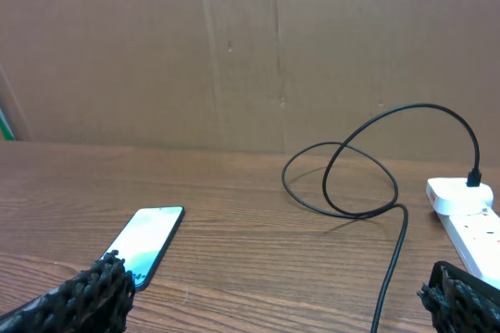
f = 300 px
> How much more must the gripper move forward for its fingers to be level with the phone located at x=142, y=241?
24.2 centimeters.
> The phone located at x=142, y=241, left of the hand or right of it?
Left.
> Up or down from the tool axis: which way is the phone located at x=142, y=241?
Down.
